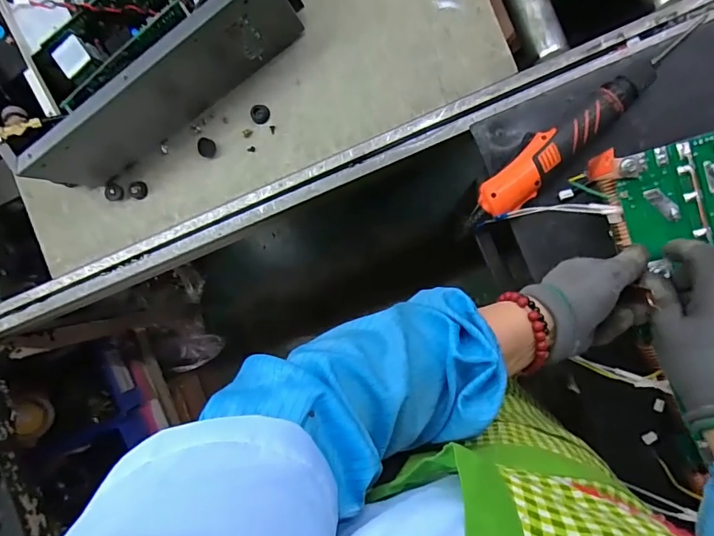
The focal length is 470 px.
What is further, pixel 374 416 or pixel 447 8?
pixel 447 8

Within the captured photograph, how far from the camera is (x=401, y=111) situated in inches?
23.42

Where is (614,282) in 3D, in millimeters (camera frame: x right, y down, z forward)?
(211, 12, 384)

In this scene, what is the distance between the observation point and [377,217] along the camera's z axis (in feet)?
4.252

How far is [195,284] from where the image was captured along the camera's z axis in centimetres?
137.9

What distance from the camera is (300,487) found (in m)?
0.212

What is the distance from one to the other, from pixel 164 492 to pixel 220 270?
1.274 m

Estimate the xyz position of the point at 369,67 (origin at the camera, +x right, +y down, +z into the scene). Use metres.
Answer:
(0.016, -0.255, 0.596)

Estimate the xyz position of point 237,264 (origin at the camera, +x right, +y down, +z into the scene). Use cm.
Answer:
(-36.4, -1.1, 142.2)

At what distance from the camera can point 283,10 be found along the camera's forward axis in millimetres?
543

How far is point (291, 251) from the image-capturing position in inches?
55.72

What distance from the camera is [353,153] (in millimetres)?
606

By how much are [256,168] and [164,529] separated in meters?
0.520

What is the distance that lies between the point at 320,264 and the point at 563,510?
1.250m

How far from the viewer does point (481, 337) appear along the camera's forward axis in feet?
1.055

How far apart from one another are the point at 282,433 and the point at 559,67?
21.57 inches

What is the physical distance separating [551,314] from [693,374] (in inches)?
4.54

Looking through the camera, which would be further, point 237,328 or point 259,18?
point 237,328

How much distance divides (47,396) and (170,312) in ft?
1.259

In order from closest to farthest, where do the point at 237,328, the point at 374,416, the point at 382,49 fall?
the point at 374,416
the point at 382,49
the point at 237,328

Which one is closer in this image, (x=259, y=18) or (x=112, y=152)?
(x=259, y=18)

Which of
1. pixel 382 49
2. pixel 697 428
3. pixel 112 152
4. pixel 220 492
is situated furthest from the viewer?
pixel 112 152

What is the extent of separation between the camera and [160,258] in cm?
66.1
